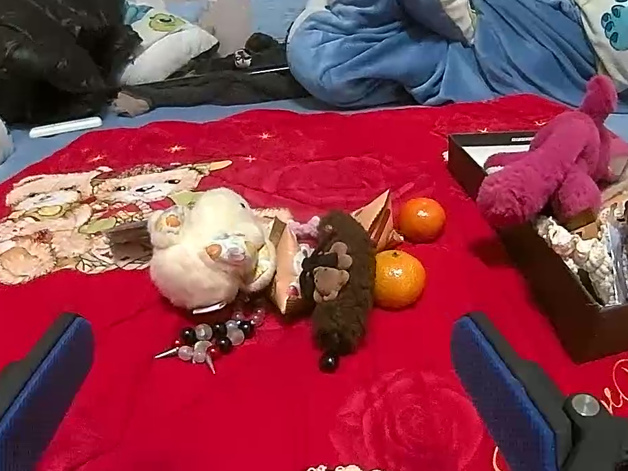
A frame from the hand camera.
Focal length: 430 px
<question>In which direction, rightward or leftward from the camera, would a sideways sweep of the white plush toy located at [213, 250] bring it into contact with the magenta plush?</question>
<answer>rightward</answer>
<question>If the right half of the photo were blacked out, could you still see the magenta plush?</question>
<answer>no</answer>
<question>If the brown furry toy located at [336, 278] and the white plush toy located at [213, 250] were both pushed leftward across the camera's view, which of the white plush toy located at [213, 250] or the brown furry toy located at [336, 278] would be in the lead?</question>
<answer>the white plush toy</answer>
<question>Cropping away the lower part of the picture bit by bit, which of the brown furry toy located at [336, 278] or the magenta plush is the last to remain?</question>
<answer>the magenta plush</answer>
